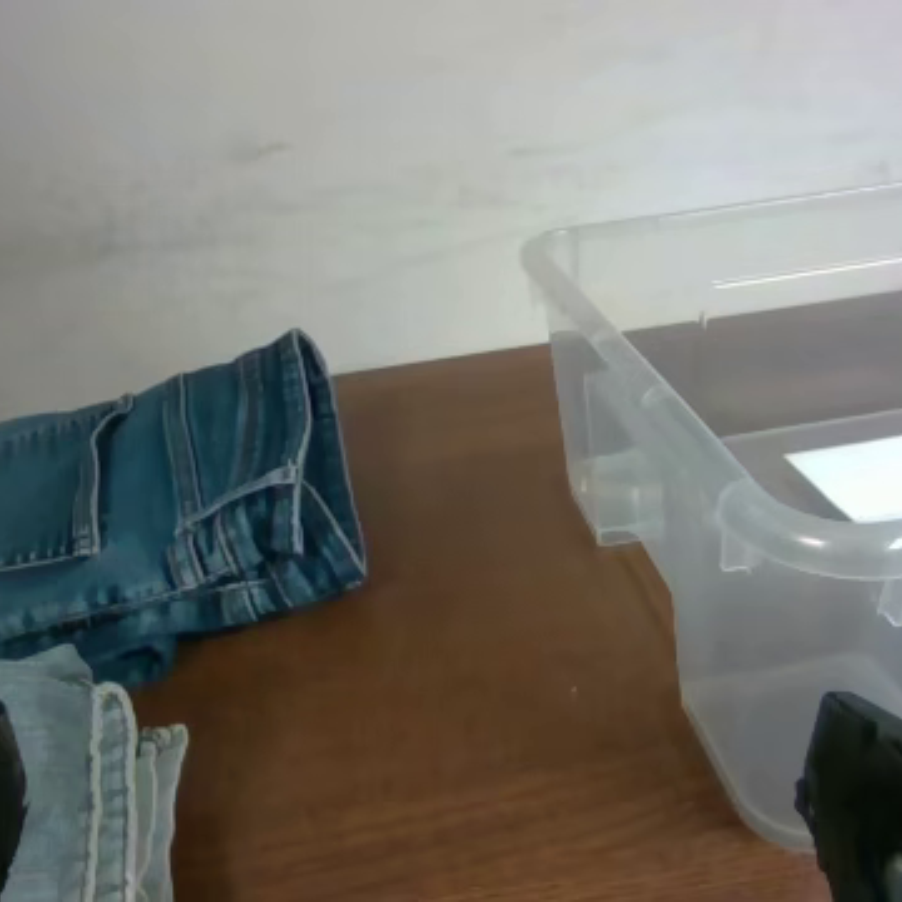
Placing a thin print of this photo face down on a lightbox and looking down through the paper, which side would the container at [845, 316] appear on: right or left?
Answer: left
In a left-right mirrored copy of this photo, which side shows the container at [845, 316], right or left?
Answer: left
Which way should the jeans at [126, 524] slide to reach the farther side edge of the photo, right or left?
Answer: right
